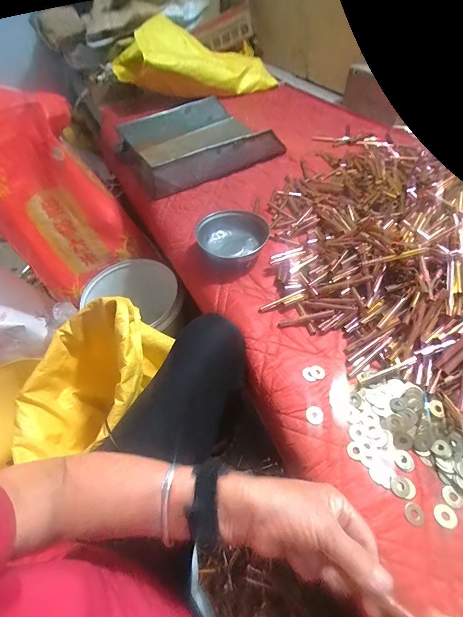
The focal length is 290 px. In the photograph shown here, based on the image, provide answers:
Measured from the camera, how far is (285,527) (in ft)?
0.800

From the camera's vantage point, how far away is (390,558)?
31.0 centimetres

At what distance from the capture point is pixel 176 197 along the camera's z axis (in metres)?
0.763

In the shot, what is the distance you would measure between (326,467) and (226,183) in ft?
2.280

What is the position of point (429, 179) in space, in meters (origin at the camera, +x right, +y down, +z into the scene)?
(0.410, -0.268, 0.610)

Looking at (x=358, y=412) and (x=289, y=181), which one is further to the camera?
(x=289, y=181)

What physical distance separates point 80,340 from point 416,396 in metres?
0.606

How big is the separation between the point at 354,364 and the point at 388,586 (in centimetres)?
26.6

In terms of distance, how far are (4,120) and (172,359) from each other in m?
0.587

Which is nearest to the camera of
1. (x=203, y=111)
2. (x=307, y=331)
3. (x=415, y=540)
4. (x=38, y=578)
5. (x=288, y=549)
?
(x=38, y=578)

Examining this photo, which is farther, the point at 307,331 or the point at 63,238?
the point at 63,238

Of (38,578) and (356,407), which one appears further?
(356,407)

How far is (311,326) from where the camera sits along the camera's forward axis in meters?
0.488

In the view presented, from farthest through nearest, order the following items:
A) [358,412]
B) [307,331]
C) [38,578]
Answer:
[307,331], [358,412], [38,578]

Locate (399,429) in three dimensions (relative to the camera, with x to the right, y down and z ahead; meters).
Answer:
(0.216, 0.156, 0.380)

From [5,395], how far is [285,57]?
1616 millimetres

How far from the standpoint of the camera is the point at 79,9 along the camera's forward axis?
0.959 metres

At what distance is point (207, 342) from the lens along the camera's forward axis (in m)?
0.450

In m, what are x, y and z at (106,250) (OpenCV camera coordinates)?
(-0.357, -0.166, 0.846)

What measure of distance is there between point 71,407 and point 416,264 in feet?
2.344

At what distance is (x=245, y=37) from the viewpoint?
4.372 ft

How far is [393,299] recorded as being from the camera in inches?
18.58

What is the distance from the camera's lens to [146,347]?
605 mm
